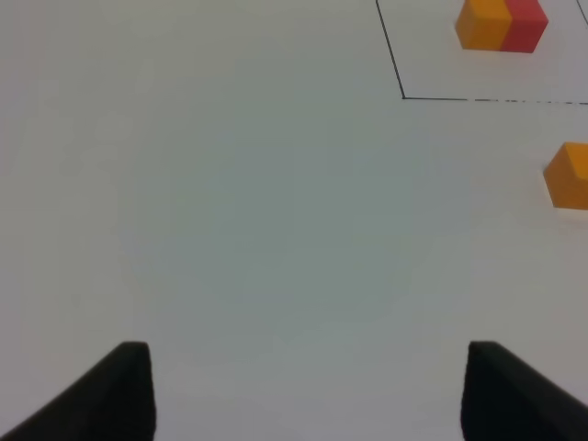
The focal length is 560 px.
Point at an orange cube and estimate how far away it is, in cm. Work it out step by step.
Pixel: (570, 174)
Endpoints: (565, 142), (565, 209)
Apparent size = 209 - 142 = 67 px
Real size: about 5.4 cm
Depth = focal length * real size / apparent size = 560 * 5.4 / 67 = 45.1 cm
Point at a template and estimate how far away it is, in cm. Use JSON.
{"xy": [441, 69], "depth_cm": 56.3}
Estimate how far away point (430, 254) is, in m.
0.421
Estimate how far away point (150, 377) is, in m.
0.117
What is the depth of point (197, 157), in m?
0.455
